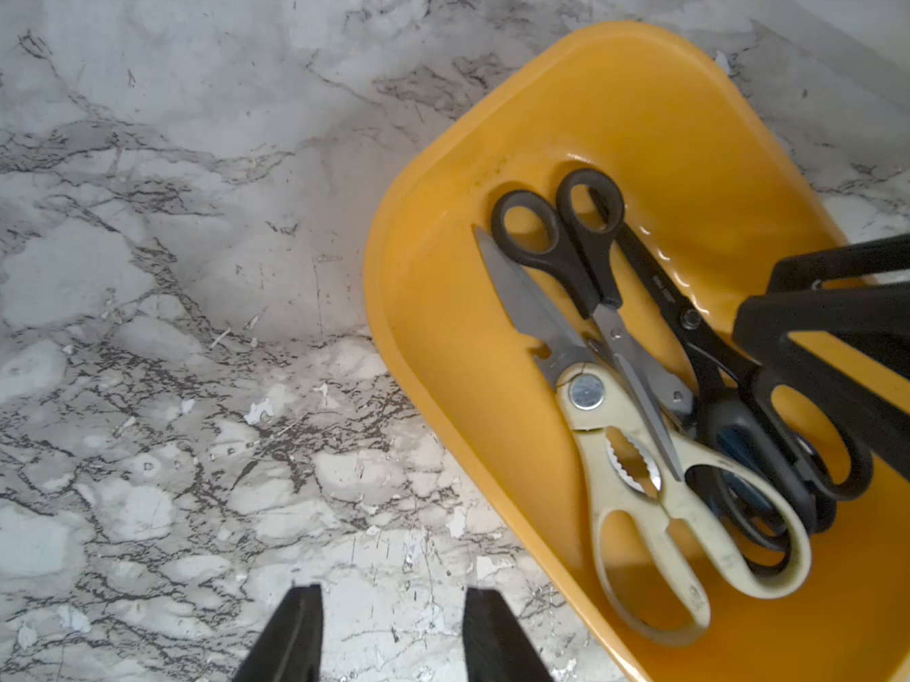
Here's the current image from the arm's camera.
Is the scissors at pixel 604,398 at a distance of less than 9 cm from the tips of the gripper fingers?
no
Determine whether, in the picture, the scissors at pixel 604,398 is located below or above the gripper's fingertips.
above
